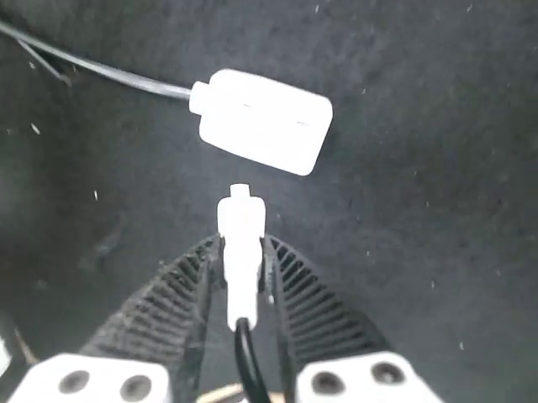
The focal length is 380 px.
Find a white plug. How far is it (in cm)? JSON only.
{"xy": [270, 122], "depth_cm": 15.2}
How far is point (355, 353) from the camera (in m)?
0.080
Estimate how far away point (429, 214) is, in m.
0.181
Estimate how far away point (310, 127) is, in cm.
15.1
